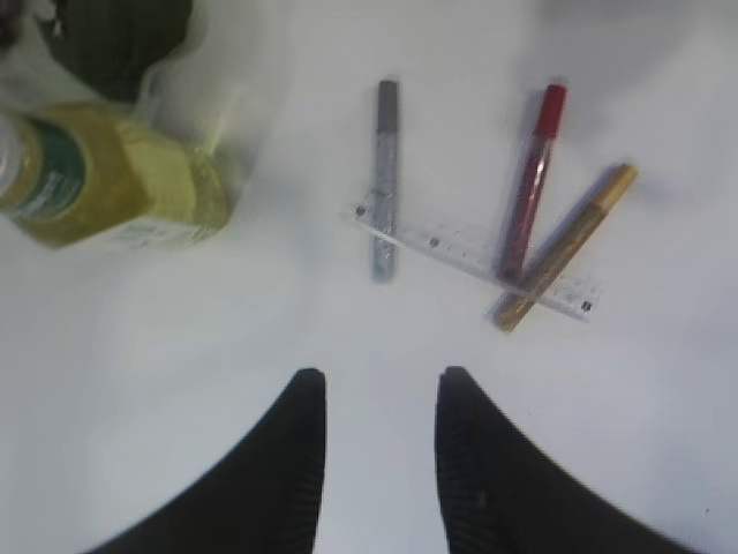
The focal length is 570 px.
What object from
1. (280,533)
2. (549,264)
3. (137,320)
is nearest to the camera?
(280,533)

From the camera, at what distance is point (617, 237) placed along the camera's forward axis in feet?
1.18

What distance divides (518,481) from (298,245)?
1.004 ft

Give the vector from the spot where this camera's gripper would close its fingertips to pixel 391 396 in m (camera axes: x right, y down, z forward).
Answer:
(0.012, 0.055, 0.251)

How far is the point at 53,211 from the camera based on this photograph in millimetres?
238

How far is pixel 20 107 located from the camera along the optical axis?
1.224 feet

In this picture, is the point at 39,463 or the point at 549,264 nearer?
the point at 549,264

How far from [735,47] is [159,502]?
469mm

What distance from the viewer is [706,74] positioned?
1.157ft

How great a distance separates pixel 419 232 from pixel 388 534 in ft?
0.65

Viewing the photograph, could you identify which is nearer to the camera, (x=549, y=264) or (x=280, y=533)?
(x=280, y=533)

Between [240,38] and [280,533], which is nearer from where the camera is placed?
[280,533]

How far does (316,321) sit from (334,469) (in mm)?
98

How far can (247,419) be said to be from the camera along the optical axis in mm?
377

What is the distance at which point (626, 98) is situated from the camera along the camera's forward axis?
0.36 meters

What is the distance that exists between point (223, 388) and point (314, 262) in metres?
0.10

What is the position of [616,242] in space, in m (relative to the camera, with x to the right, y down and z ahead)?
(0.155, -0.010, 0.359)

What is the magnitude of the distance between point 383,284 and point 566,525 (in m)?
0.30

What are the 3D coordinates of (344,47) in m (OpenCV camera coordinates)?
(-0.016, -0.136, 0.368)

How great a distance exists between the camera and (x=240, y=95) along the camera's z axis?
0.37m

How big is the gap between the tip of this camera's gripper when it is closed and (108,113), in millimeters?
225

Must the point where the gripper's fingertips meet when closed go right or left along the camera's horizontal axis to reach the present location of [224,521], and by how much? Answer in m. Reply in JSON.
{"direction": "left", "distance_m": 0.020}

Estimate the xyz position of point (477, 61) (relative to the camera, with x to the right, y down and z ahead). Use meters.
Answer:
(0.069, -0.125, 0.362)

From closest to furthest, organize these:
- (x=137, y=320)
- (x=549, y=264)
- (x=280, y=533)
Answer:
(x=280, y=533), (x=549, y=264), (x=137, y=320)

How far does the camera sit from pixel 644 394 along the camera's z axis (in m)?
0.36

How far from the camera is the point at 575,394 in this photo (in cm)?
36.3

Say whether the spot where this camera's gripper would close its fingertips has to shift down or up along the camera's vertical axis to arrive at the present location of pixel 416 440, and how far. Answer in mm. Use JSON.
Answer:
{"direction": "down", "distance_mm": 83}
